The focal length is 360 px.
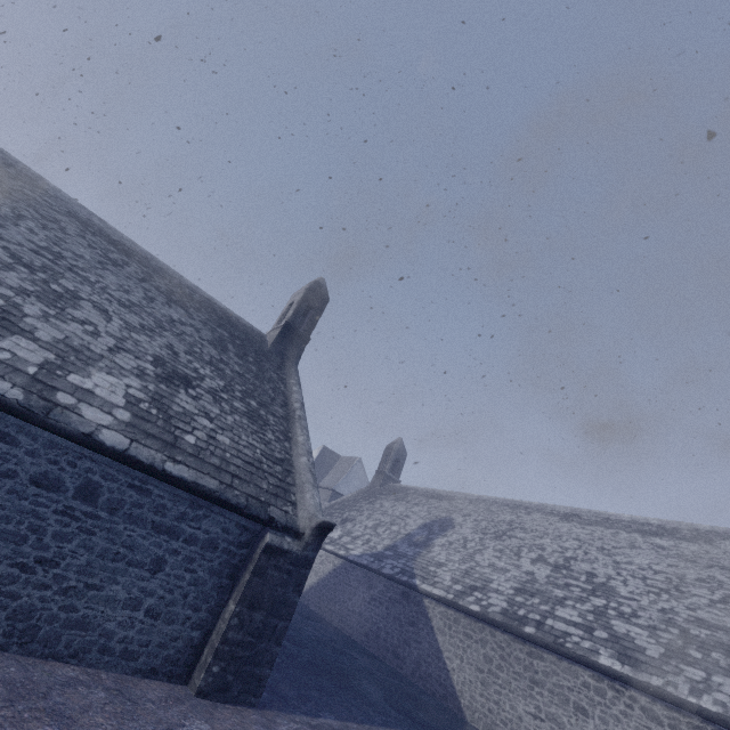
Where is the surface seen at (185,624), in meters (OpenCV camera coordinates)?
(-3.14, 4.54, 6.38)

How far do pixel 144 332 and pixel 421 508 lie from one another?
19.4 meters

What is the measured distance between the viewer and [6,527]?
527 centimetres

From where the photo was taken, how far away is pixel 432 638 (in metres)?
13.6

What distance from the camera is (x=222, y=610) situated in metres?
6.76

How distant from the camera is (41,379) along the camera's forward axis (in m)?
6.04

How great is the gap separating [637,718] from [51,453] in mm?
13959

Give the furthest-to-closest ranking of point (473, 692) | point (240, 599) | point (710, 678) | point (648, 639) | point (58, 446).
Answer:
point (473, 692)
point (648, 639)
point (710, 678)
point (240, 599)
point (58, 446)

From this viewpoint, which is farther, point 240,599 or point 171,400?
point 171,400

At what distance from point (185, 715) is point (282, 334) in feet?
37.0

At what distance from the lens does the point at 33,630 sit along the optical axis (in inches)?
207

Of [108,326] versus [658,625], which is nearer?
[108,326]

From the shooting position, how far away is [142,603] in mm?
6059

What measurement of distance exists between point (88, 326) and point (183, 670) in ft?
22.4

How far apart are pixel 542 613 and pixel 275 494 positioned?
33.7 feet

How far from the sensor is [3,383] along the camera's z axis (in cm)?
550

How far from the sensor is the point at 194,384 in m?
8.95

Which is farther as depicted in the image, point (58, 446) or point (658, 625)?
point (658, 625)

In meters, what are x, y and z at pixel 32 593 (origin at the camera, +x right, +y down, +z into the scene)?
(-4.84, 3.33, 5.31)

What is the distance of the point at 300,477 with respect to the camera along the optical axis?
902 cm

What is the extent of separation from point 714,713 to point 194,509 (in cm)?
1195

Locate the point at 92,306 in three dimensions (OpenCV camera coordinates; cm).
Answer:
(-627, -135, 841)

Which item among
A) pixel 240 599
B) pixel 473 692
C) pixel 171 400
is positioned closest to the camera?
pixel 240 599
